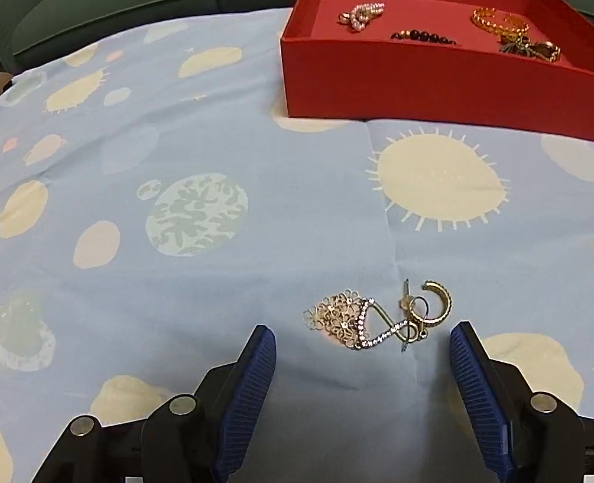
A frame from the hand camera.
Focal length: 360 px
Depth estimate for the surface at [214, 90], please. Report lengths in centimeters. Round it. around 23 cm
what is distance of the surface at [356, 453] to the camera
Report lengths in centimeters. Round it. around 10 cm
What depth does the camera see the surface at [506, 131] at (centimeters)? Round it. around 18 cm
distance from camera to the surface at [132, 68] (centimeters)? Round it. around 27 cm
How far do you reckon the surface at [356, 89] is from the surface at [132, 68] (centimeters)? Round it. around 21 cm
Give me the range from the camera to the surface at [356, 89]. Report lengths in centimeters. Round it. around 18 cm
